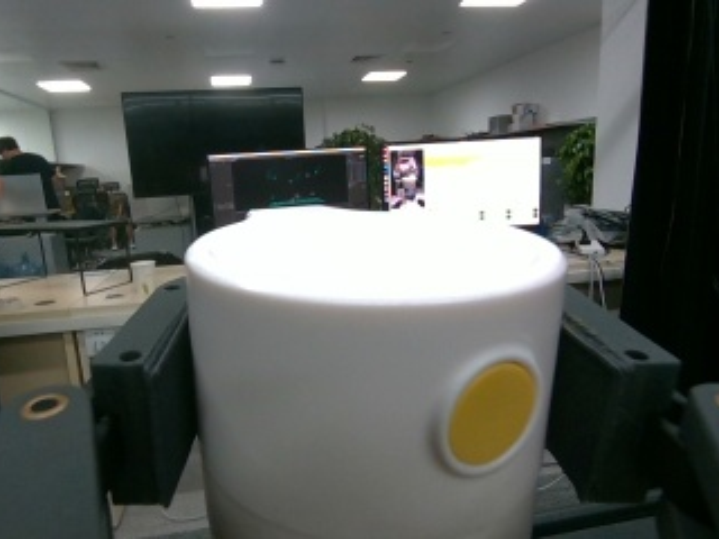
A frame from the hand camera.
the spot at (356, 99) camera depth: 5.63 meters.
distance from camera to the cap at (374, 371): 0.06 meters.
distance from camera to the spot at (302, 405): 0.06 meters.
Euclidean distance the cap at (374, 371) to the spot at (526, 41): 5.72 meters.
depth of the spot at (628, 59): 2.05 meters.
